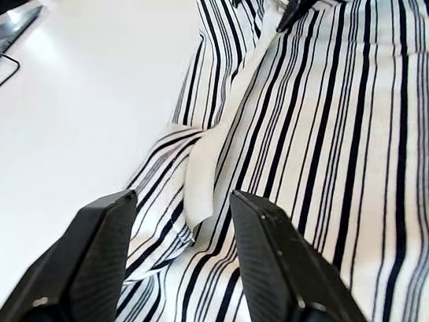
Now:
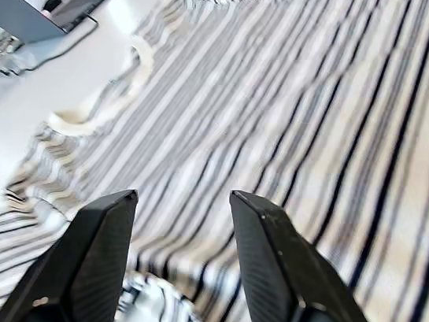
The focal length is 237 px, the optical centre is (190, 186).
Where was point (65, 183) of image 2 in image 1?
hidden
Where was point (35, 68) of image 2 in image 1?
out of view
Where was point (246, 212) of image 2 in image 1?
on the gripper
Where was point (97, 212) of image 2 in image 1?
on the gripper
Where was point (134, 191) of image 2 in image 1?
on the gripper
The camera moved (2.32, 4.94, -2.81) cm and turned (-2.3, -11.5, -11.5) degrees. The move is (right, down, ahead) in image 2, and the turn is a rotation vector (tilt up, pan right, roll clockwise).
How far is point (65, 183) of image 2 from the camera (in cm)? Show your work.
In image 1: hidden, so can't triangulate
Estimated depth: about 25.3 cm
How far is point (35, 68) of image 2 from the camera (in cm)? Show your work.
In image 1: out of view, so can't triangulate
Estimated depth: about 48.3 cm
